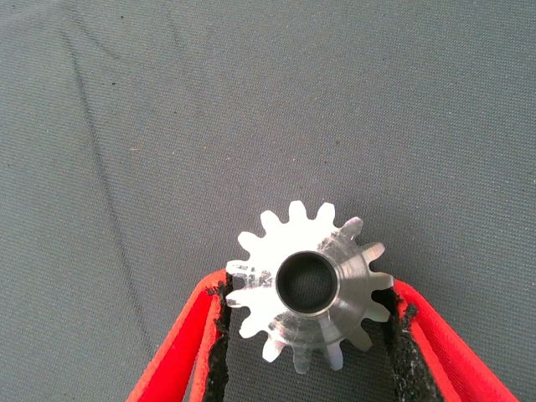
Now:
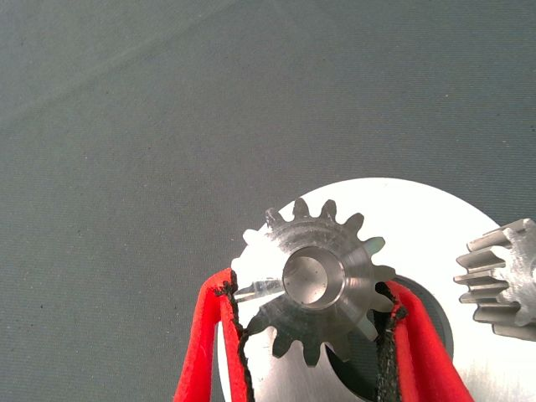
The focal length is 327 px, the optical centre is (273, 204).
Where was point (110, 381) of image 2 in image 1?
[437, 243]
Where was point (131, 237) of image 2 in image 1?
[457, 72]
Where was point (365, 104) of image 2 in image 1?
out of view
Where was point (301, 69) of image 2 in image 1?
out of view
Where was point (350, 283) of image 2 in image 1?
moved
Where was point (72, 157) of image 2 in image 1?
out of view
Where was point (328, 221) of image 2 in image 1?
moved
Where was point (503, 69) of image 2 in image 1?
out of view
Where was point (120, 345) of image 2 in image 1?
[448, 201]
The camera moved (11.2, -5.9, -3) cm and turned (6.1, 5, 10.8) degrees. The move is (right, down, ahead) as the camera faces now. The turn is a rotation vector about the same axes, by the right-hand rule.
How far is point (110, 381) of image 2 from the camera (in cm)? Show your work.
Match in image 1: (437, 243)
Lens distortion: small
Without the rotation = (437, 243) rotated by (-6.1, -5, -10.8) degrees = (412, 248)
Disparity in x = 412 - 110 = 302 px
Pixels from centre = 412 - 273 = 139 px
Depth = (focal length * move right - pixels from centre * move ahead) / disparity = (327 * 11.2 - 139 * (-3)) / 302 = (3662.4 - (-417)) / 302 = 4079.4 / 302 = 13.5 cm
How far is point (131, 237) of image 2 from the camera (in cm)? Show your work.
Match in image 1: (457, 72)
Lens distortion: small
Without the rotation = (457, 72) rotated by (-6.1, -5, -10.8) degrees = (393, 88)
Disparity in x = 393 - 131 = 262 px
Pixels from centre = 393 - 273 = 120 px
Depth = (focal length * move right - pixels from centre * move ahead) / disparity = (327 * 11.2 - 120 * (-3)) / 262 = (3662.4 - (-360)) / 262 = 4022.4 / 262 = 15.4 cm
